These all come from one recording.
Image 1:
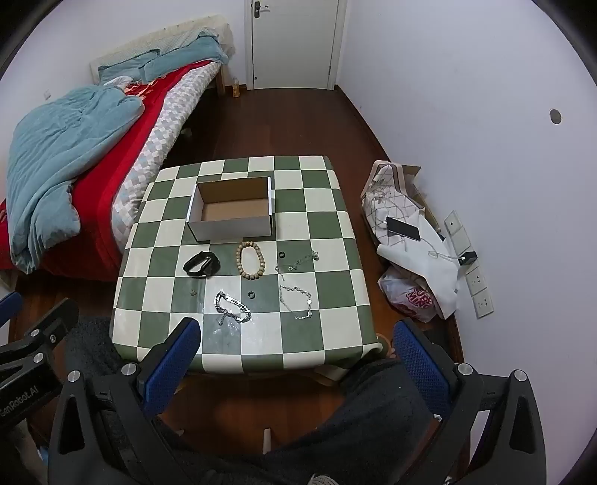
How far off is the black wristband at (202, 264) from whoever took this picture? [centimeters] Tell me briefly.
It's 46.3 cm away.
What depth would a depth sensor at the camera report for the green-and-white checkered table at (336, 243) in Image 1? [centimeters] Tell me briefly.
It's roughly 50.9 cm from the lens.
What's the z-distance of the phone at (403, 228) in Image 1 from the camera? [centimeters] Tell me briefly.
The camera is 84.2 cm from the phone at (403, 228) in Image 1.
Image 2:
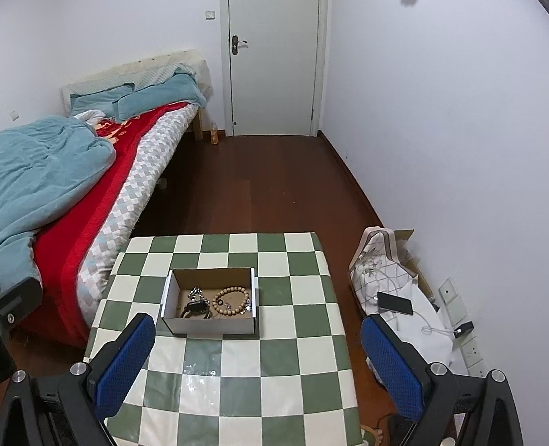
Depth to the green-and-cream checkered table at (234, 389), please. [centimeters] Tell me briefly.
It's about 37.2 cm away.
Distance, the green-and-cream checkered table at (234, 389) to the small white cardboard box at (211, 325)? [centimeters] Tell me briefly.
Roughly 13.0 cm in a straight line.
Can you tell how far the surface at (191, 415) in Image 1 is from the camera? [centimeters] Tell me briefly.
Roughly 61.5 cm.
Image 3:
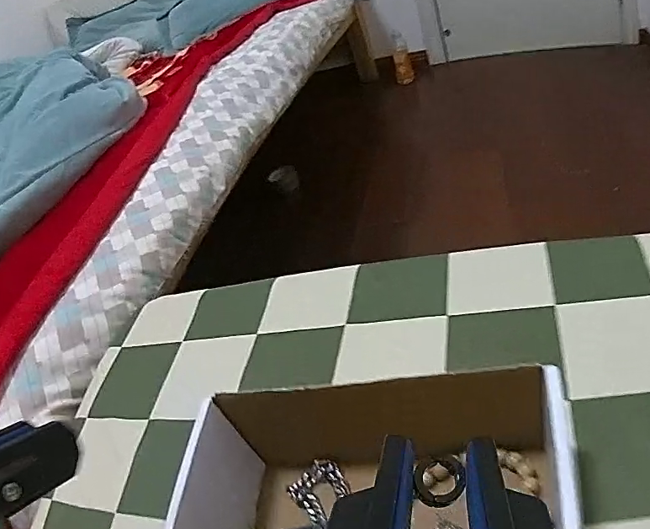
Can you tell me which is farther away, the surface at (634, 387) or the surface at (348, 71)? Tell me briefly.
Probably the surface at (348, 71).
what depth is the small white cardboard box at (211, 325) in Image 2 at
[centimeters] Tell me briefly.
It's roughly 42.7 cm from the lens.
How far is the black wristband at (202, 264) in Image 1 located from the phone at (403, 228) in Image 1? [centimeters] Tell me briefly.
approx 74.0 cm
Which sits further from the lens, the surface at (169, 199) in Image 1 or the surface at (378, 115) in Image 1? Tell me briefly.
Probably the surface at (378, 115) in Image 1.
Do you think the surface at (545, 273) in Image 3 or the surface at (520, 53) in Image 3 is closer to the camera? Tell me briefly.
That would be the surface at (545, 273) in Image 3.
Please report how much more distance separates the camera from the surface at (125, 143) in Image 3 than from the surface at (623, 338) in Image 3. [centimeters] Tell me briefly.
Looks like 52.5 cm.
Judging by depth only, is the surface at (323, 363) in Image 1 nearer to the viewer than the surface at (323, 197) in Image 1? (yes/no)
yes
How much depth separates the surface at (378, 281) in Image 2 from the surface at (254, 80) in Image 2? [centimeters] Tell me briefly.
115.2 cm, approximately.
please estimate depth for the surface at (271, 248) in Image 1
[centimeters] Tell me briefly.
The depth is 49.3 cm.
